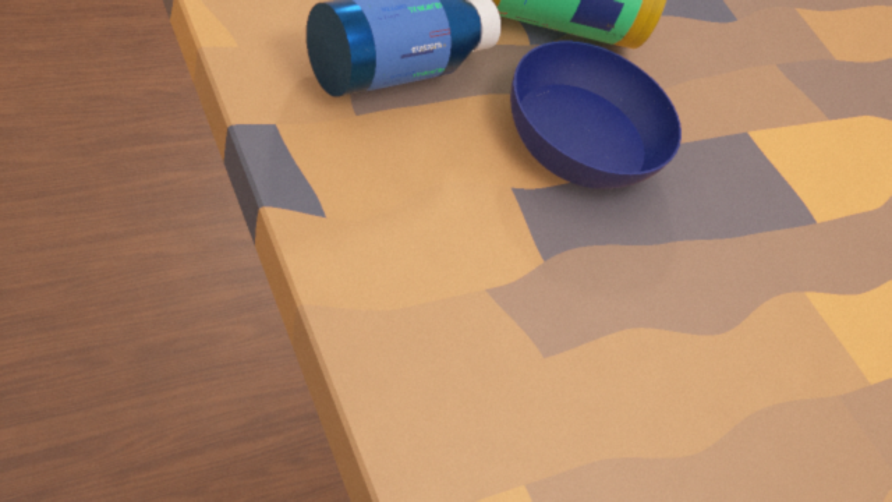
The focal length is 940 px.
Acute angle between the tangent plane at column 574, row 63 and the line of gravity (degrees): 23
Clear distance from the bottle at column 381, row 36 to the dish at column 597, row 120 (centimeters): 2
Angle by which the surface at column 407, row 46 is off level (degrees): 55
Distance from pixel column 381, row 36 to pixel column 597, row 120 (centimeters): 15
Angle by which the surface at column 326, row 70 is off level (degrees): 90
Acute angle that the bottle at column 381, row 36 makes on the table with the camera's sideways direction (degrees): 31
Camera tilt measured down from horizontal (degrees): 50
